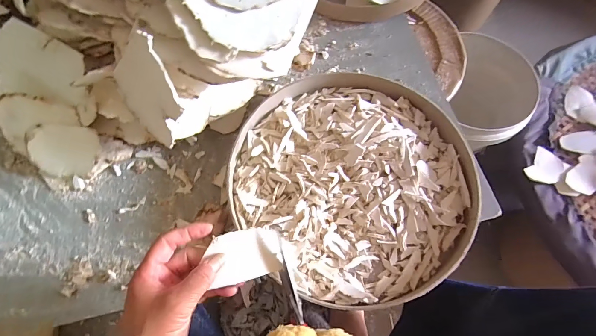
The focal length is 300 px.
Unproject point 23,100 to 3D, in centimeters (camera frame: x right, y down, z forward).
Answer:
(-35.5, -8.8, 38.5)

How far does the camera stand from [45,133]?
0.384 meters

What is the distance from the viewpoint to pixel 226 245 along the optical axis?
29.3cm

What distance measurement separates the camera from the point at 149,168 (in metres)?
0.419

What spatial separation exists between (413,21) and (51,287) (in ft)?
2.193

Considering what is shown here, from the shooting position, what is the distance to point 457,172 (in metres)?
0.385

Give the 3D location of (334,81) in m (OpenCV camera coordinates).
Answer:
(0.054, -0.128, 0.443)

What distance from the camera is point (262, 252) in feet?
0.964

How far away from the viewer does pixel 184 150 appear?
42.9 cm

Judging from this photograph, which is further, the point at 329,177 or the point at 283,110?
the point at 283,110

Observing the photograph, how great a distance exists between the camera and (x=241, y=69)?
0.996 feet

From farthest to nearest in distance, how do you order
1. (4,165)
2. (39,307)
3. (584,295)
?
(4,165)
(39,307)
(584,295)

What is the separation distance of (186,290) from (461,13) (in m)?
1.269

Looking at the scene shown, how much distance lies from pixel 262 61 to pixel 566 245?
0.712 meters

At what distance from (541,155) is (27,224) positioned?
38.19 inches

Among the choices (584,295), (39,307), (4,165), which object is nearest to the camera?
(584,295)

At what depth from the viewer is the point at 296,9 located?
311mm

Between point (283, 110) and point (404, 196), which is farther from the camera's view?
point (283, 110)

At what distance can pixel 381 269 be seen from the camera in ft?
1.165

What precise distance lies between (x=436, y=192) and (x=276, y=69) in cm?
25.4

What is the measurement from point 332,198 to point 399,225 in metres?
0.088

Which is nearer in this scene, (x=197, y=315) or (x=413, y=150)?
(x=413, y=150)

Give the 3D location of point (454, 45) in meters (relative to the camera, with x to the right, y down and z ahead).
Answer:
(0.267, -0.209, 0.506)
